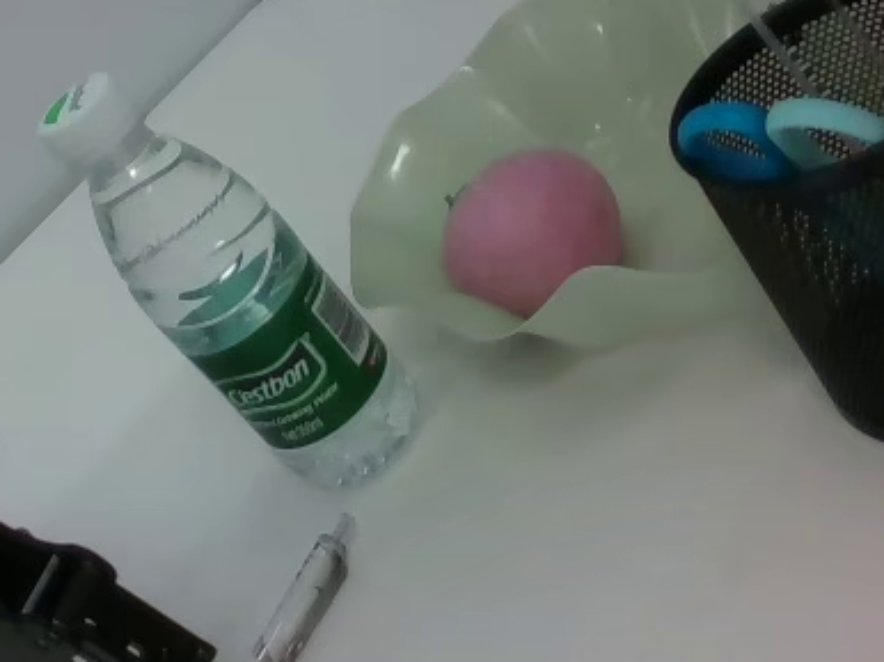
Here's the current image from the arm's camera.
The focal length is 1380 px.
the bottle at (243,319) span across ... 58 mm
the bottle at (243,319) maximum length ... 181 mm
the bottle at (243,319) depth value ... 480 mm
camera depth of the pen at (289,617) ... 478 mm
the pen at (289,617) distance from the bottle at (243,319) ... 104 mm
